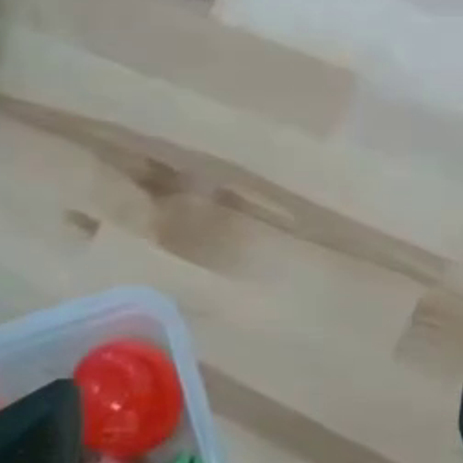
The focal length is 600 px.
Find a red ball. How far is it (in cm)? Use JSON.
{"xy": [129, 395], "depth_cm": 26.6}
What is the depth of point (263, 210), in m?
0.32
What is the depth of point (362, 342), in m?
0.30
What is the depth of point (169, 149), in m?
0.33
